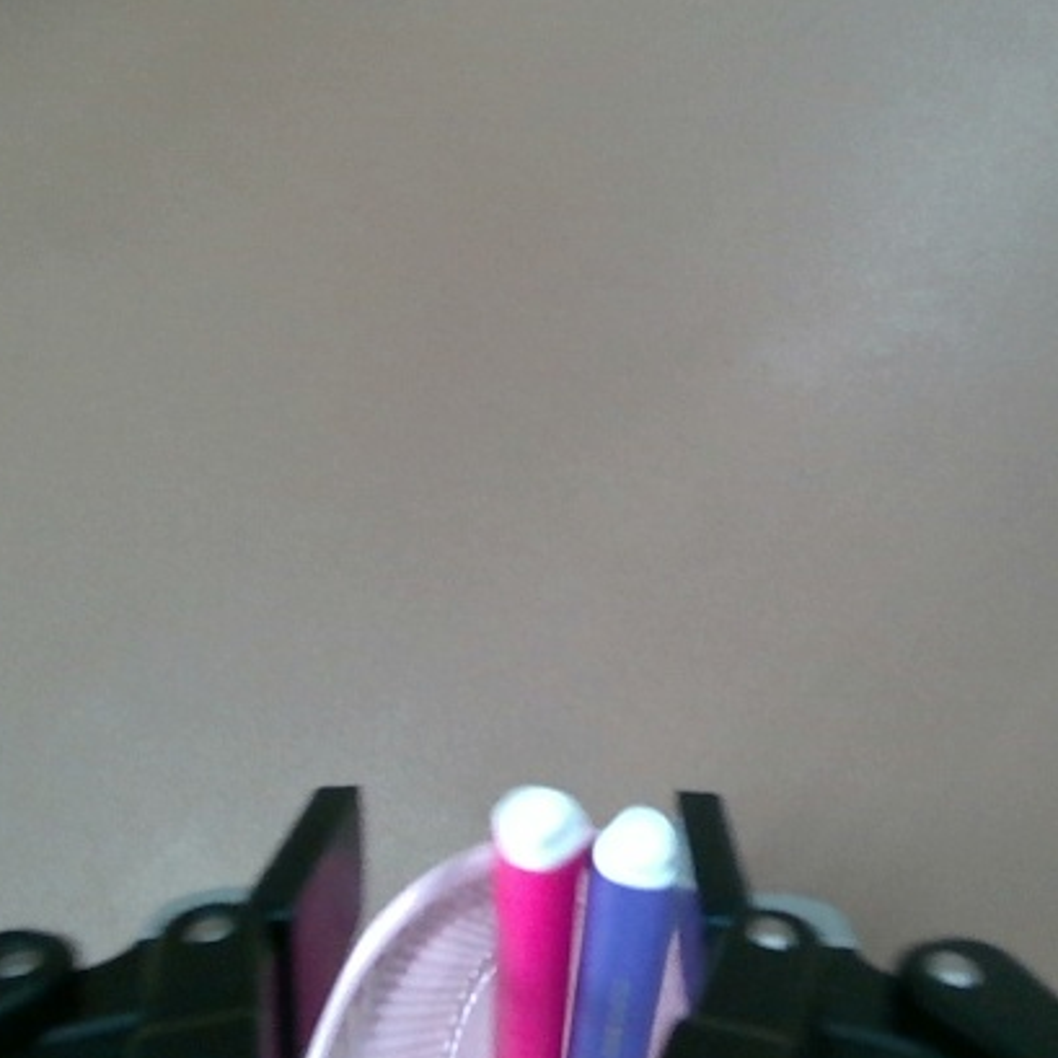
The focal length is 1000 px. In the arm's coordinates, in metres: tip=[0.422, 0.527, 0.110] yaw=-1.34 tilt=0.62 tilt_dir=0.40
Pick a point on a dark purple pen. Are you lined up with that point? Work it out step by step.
Dark purple pen: pixel (627, 953)
Spot straight below the gripper: (522, 844)
Gap right in the image ≈ 0.018 m
Gap up in the image ≈ -0.016 m
Image right, in the arm's axes = (cos(yaw), sin(yaw)) = (cos(-1.34), sin(-1.34)) = (0.229, -0.973)
Image up, in the arm's axes = (-sin(yaw), cos(yaw)) = (0.973, 0.229)
Move = gap right × image right + gap up × image up = 0.018 × (0.229, -0.973) + (-0.016) × (0.973, 0.229) = (-0.011, -0.021) m
Target = tip + move = (0.422, 0.527) + (-0.011, -0.021) = (0.411, 0.506) m
Distance to move = √((-0.011)² + (-0.021)²) = 0.024 m
Lined up (within 0.02 m)? 0.024 ≥ 0.02, so no
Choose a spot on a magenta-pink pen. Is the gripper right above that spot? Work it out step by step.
Magenta-pink pen: pixel (541, 942)
Spot straight below the gripper: (522, 844)
Gap right in the image ≈ 0.004 m
Gap up in the image ≈ -0.015 m
Image right, in the arm's axes = (cos(yaw), sin(yaw)) = (cos(-1.34), sin(-1.34)) = (0.229, -0.973)
Image up, in the arm's axes = (-sin(yaw), cos(yaw)) = (0.973, 0.229)
Move = gap right × image right + gap up × image up = 0.004 × (0.229, -0.973) + (-0.015) × (0.973, 0.229) = (-0.014, -0.007) m
Target = tip + move = (0.422, 0.527) + (-0.014, -0.007) = (0.408, 0.520) m
Distance to move = √((-0.014)² + (-0.007)²) = 0.016 m
Lined up (within 0.02 m)? 0.016 < 0.02, so yes
